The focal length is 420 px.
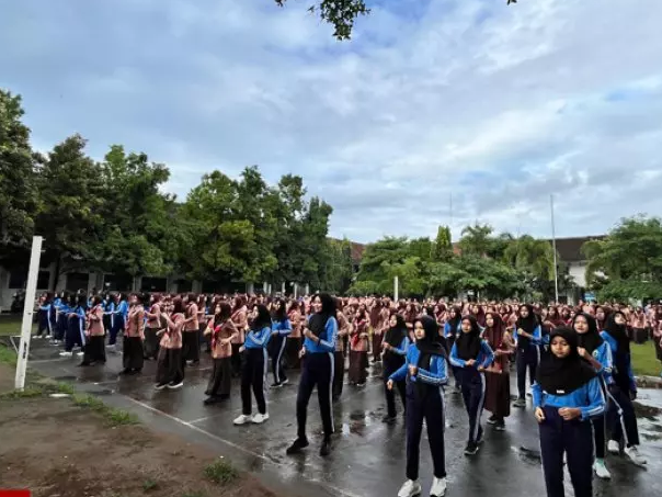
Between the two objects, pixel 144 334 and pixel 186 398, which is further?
pixel 144 334

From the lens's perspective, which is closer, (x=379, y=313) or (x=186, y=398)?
(x=186, y=398)

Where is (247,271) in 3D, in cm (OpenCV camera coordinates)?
(-552, 160, 2767)

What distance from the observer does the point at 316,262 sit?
3456 cm

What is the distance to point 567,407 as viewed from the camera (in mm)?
3323

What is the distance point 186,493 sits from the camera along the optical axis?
3.90 meters

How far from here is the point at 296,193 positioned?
33124 mm

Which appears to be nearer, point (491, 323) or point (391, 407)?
point (391, 407)

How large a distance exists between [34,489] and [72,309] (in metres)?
10.4

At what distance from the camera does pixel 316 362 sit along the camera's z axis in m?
5.23

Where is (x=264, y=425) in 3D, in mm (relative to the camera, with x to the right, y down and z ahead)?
(-1010, 2705, 6252)

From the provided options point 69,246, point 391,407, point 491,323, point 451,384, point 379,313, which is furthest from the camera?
point 69,246

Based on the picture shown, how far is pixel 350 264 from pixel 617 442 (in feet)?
149

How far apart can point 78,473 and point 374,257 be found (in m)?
29.7

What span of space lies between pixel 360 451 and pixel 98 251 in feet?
75.2

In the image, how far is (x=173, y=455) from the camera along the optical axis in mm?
4864

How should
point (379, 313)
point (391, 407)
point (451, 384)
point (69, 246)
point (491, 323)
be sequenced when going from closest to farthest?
point (391, 407)
point (491, 323)
point (451, 384)
point (379, 313)
point (69, 246)

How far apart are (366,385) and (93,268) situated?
22.2 metres

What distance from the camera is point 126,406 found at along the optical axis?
718 cm

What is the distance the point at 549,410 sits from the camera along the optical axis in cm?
347

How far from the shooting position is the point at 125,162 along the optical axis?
25998mm

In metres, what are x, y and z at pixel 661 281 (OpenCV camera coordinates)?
(19.17, 1.97, 24.10)

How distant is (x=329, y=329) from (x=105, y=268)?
2360 cm
